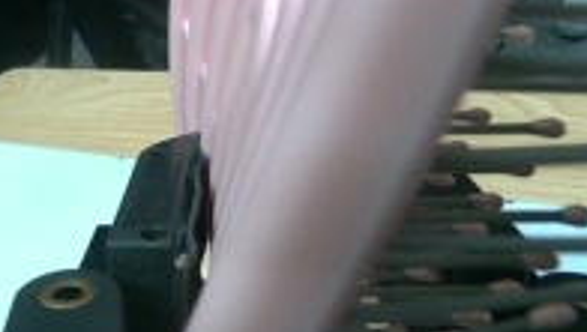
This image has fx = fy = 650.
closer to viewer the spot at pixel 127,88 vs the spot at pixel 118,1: the spot at pixel 127,88
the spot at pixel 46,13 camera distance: 50.7 in
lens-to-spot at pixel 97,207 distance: 12.9 in
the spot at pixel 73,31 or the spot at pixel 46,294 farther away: the spot at pixel 73,31
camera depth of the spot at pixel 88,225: 12.6 in
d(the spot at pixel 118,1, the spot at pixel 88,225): 46.2 in
